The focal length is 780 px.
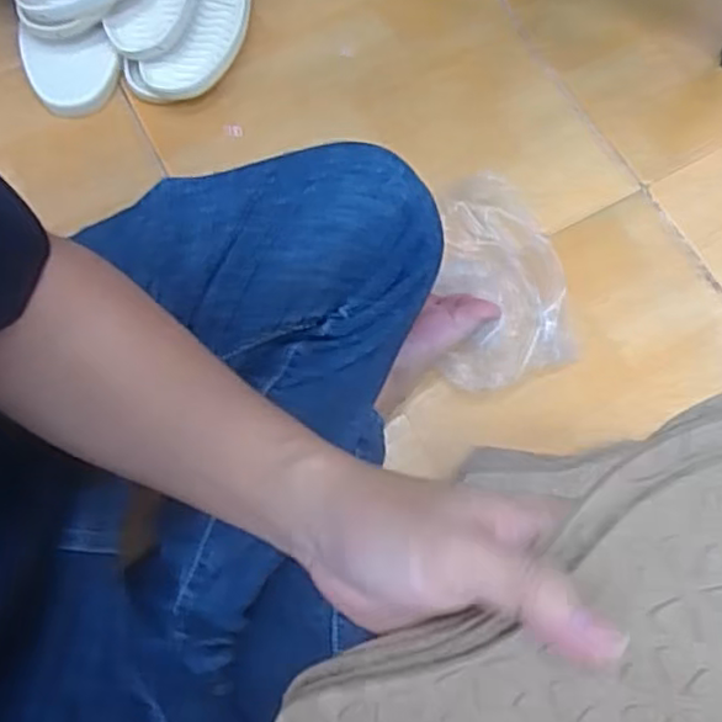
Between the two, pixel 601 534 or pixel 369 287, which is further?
pixel 369 287

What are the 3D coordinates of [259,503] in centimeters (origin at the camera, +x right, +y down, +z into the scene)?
(-4.0, 5.5, 31.7)

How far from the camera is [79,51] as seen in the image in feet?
2.379

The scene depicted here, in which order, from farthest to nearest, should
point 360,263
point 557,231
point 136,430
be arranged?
point 557,231, point 360,263, point 136,430

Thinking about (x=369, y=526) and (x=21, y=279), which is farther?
(x=21, y=279)

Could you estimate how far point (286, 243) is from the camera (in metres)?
0.475

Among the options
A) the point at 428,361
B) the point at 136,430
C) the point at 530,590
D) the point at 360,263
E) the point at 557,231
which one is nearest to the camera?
the point at 530,590

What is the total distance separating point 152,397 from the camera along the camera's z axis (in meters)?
0.334

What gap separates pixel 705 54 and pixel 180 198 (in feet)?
1.948

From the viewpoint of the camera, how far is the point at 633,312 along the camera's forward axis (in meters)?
0.730

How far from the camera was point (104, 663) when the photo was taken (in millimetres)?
469

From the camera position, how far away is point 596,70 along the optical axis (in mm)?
792

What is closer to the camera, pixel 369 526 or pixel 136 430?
pixel 369 526

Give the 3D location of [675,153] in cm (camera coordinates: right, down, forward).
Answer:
(31.3, -20.9, 75.9)

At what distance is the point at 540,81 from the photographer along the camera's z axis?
0.790 metres

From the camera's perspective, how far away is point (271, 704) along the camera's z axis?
0.504 metres

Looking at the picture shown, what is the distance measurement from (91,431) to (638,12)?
73.2cm

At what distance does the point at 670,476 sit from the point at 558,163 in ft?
1.861

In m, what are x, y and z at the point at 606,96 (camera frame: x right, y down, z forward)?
(0.254, -0.275, 0.784)

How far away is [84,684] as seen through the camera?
1.499 feet

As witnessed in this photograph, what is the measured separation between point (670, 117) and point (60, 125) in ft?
1.991

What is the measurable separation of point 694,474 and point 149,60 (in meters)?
0.650

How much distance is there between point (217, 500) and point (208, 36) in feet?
1.868
